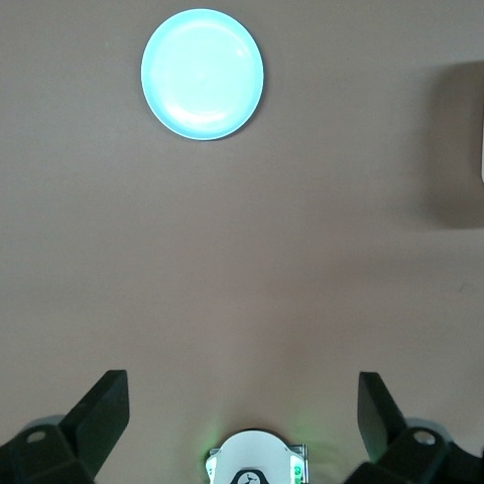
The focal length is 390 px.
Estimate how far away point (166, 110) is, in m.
0.60
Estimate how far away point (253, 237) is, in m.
0.66
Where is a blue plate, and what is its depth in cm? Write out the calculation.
Pixel: (204, 75)
Edge pixels: (140, 75), (263, 75)
Size in the image = 263 - 140 = 123 px
Physical size ≈ 18.6 cm
Depth = focal length × physical size / size in the image = 390 × 18.6 / 123 = 59.0 cm
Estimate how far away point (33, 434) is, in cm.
10.4
